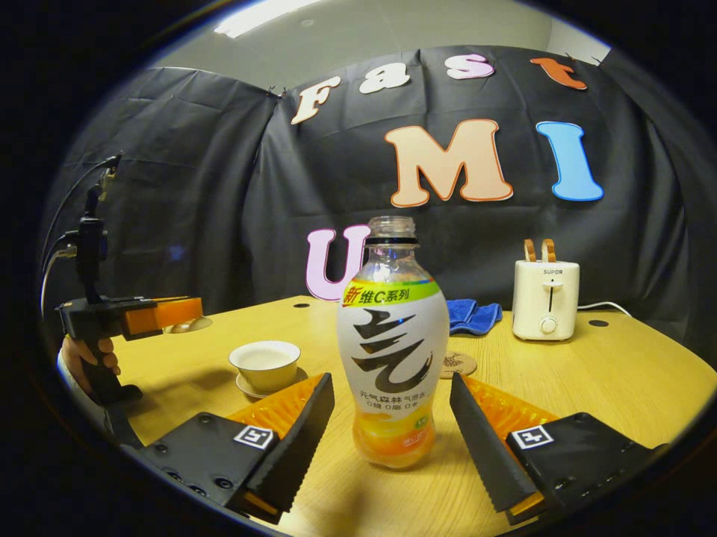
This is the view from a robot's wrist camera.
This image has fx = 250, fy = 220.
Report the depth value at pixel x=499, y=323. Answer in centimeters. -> Depth: 50.9 centimeters.
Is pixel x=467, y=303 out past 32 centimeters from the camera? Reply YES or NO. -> YES
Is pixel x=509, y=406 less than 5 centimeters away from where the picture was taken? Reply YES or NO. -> NO
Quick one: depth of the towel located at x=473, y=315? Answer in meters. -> 0.541 meters or so.
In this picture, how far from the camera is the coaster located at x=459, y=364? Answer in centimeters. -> About 32.2 centimeters from the camera.
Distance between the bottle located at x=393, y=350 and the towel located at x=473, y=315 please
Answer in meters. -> Roughly 0.519 meters in a straight line.
